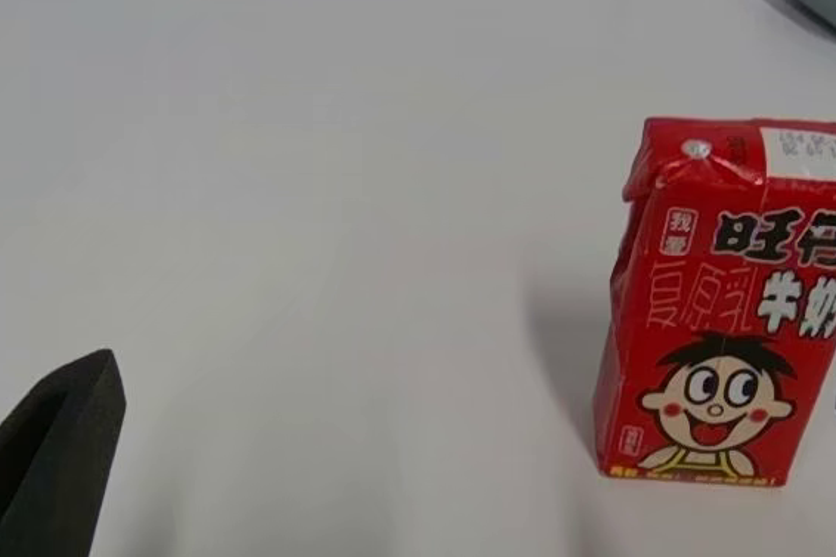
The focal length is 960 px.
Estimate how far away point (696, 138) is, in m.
0.196
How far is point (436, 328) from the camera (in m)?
0.290
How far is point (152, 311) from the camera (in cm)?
29.4
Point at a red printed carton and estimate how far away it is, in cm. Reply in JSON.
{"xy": [740, 300], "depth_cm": 20.6}
